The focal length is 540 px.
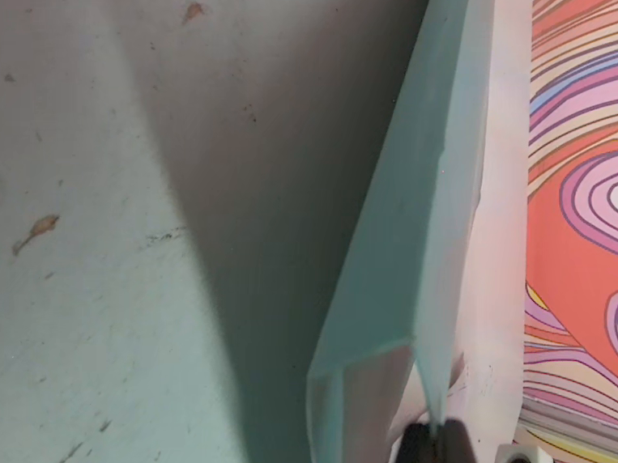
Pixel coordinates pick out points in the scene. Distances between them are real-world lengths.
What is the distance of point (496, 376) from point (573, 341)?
23.5 cm

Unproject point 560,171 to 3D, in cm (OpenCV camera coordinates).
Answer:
(31.1, -6.8, 62.2)

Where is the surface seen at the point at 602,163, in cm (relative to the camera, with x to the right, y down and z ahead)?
(34.9, -7.4, 58.7)

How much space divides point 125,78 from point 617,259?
0.692 m

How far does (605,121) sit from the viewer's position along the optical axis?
55.3cm

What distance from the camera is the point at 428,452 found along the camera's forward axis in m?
0.087

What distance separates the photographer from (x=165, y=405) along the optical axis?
178 mm

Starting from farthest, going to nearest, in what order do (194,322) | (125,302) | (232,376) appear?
1. (232,376)
2. (194,322)
3. (125,302)

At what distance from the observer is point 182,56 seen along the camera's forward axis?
5.91 inches

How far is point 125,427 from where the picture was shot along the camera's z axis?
0.549 ft

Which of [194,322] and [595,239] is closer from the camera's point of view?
[194,322]

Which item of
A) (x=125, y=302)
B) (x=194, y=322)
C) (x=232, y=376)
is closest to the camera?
(x=125, y=302)

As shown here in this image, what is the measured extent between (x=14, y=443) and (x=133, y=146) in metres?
0.065

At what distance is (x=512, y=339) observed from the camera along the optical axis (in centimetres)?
69.5

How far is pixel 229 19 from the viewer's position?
0.161m

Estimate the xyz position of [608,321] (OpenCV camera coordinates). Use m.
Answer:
(0.431, 0.123, 0.733)

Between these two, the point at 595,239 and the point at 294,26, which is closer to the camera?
the point at 294,26

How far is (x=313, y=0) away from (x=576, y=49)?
1.462ft

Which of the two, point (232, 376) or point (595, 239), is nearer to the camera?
point (232, 376)

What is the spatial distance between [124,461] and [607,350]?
0.785 m

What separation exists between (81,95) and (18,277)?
0.038m

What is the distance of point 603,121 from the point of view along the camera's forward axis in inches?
21.79

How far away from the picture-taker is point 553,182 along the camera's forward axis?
2.093 ft
